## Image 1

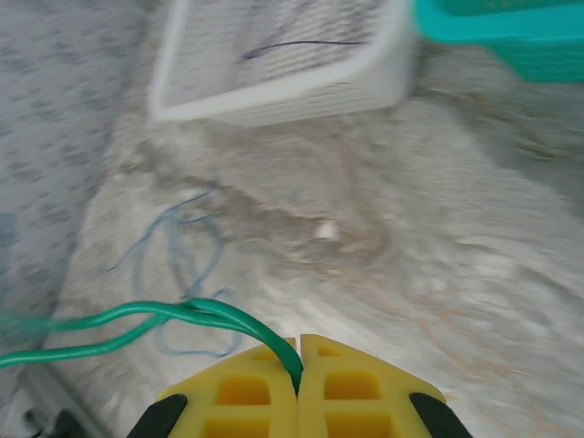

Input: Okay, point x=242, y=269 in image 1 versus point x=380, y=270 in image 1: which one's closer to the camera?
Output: point x=380, y=270 in image 1
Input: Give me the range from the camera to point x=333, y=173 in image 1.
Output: approximately 325 mm
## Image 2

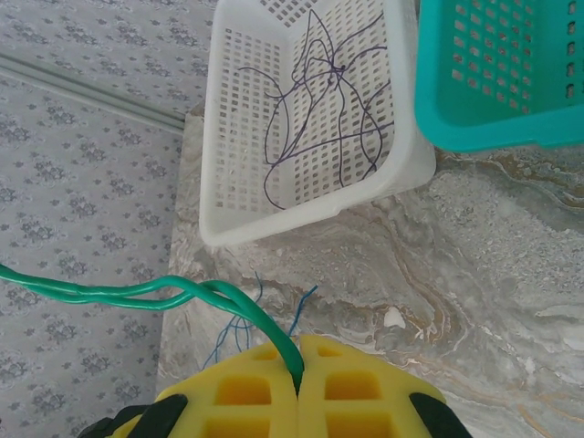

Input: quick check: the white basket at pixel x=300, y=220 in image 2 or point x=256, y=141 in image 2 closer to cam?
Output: the white basket at pixel x=300, y=220 in image 2
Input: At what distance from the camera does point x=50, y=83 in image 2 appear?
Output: approximately 674 mm
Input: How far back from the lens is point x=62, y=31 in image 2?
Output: approximately 582 mm
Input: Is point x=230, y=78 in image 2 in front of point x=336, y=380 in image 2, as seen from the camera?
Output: no
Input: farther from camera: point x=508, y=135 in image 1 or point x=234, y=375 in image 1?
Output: point x=508, y=135 in image 1
